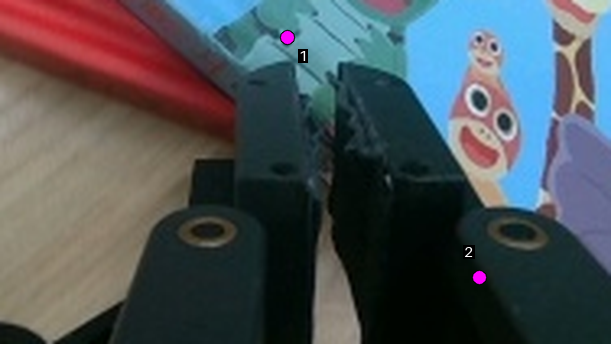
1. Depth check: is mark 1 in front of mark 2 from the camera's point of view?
No
